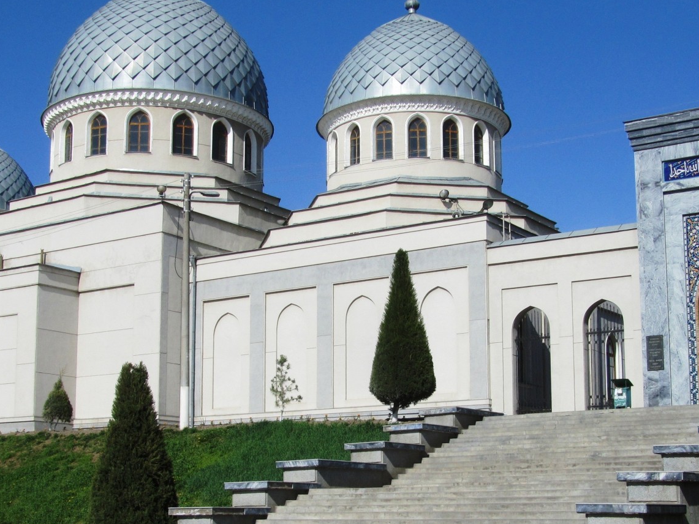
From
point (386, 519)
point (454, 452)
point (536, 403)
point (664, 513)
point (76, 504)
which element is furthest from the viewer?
point (536, 403)

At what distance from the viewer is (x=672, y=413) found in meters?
16.3

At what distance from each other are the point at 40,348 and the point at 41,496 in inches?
306

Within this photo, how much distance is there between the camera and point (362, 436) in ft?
64.7

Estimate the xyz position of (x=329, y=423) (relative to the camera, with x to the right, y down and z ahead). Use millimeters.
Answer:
(-374, 2983, 21220)

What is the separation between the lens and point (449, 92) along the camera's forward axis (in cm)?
2998

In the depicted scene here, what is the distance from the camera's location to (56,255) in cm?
2910

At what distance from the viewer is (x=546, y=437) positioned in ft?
52.9

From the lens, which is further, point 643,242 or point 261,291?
point 261,291

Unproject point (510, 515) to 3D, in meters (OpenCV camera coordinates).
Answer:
(1.77, 2.80, 12.67)

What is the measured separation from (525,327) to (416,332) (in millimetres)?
4213

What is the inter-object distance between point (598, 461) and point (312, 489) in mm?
3624

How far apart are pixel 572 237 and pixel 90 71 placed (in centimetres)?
1482

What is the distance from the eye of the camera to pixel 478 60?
31167 millimetres

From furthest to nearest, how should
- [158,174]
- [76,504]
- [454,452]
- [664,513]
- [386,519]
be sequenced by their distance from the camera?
[158,174] > [76,504] > [454,452] > [386,519] > [664,513]

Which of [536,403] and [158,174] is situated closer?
[536,403]

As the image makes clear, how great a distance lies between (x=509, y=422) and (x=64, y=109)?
1857 cm

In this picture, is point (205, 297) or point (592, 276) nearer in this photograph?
point (592, 276)

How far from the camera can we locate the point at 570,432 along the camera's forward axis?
1617 centimetres

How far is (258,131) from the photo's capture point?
32776 mm

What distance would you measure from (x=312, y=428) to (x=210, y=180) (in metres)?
11.5

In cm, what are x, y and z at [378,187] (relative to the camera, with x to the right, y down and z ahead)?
(71, -185, 2856)

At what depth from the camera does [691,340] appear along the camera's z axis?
19.5 meters
